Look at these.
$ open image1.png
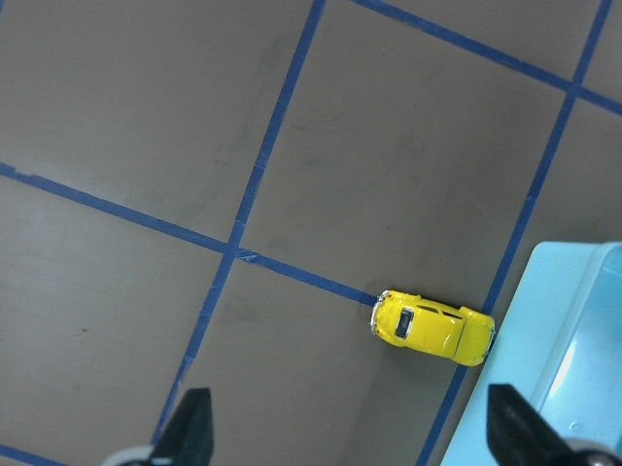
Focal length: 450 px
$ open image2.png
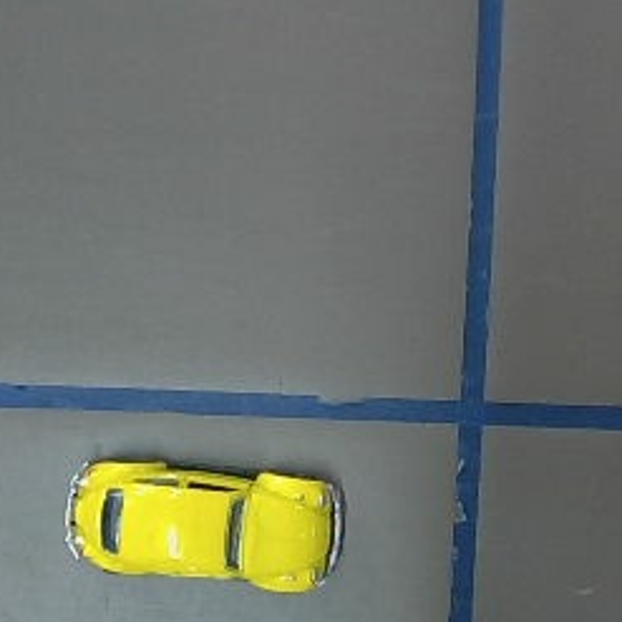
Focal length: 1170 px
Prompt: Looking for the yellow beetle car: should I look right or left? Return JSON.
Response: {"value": "left"}

